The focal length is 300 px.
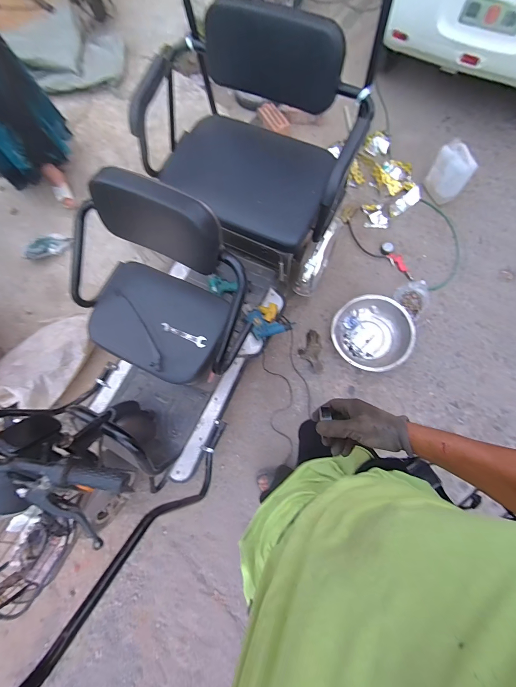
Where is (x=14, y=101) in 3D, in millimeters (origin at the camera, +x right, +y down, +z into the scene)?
(-1122, -1118, 1386)

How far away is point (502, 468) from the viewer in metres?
0.389

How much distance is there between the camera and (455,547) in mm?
225

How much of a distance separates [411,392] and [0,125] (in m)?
2.292

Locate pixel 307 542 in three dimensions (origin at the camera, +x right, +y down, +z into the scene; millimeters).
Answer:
(59, 239, 361)

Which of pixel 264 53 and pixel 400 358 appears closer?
pixel 264 53

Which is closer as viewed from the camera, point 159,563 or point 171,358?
point 171,358

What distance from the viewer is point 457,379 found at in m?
1.500

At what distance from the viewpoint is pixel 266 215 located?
142.9cm

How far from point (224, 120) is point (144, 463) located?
4.575ft

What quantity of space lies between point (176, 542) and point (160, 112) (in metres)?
1.805

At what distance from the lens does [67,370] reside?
1472 millimetres

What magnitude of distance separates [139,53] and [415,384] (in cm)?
275.8

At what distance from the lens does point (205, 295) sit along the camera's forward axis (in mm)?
1047

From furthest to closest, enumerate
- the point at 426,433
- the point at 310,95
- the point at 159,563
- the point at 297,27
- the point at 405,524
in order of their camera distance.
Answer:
the point at 159,563, the point at 310,95, the point at 297,27, the point at 426,433, the point at 405,524

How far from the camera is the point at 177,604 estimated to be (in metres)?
1.331

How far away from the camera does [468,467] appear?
414 millimetres

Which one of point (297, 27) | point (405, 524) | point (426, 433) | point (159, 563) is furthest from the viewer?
point (159, 563)

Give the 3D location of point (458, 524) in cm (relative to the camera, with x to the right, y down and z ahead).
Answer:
(16.6, 15.0, 25.0)

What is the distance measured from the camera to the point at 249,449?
146.0 cm

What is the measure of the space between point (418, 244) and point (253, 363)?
44.16 inches

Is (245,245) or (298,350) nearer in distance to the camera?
(245,245)

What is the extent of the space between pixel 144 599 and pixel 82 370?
1.084 meters
